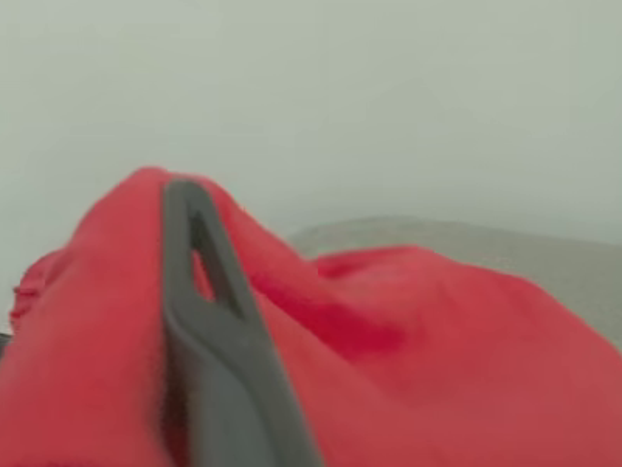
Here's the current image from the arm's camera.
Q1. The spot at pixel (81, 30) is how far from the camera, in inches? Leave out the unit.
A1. 20.4

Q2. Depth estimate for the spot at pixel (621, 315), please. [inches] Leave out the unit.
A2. 15.8

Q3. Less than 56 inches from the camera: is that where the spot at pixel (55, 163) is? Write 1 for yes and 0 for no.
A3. 1

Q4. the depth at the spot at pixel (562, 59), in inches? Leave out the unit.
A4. 20.8

